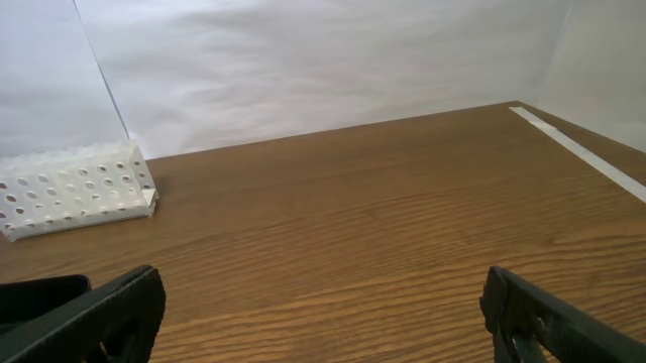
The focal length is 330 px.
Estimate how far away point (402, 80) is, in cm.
62.4
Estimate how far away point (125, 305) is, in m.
0.082
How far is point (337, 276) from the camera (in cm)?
33.2
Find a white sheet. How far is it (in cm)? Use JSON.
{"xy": [234, 72], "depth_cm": 56.0}
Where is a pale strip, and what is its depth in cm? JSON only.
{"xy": [598, 162], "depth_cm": 47.3}
